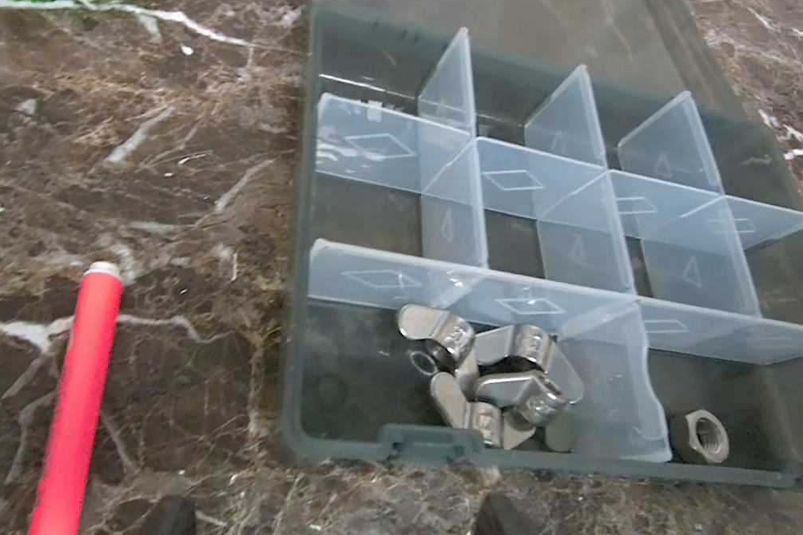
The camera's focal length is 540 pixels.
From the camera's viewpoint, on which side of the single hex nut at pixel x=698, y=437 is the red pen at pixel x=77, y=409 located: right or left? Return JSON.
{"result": "left"}

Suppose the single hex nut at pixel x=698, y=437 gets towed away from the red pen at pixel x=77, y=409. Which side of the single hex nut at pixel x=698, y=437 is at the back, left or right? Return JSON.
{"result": "left"}

